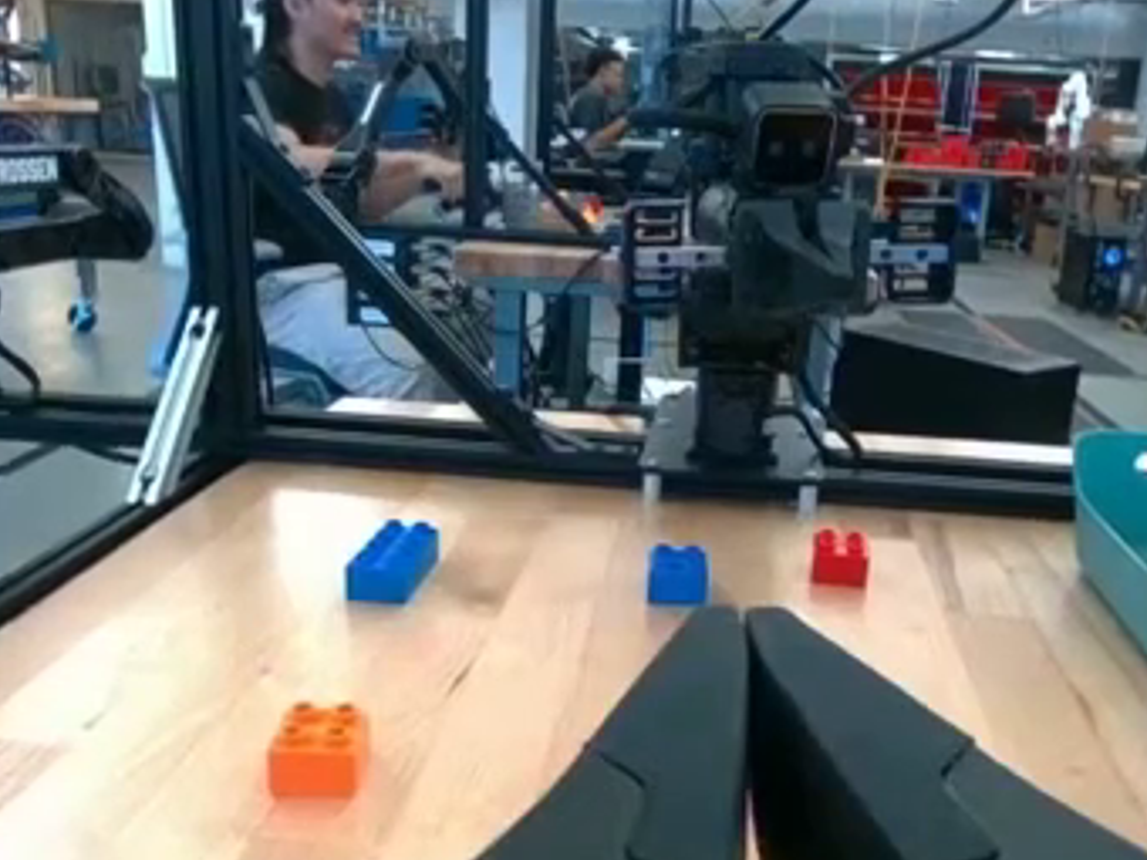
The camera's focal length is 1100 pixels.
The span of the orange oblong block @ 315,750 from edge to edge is 36mm.
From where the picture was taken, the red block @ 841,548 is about 638mm away.
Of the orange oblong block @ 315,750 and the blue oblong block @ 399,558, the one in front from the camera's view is the orange oblong block.
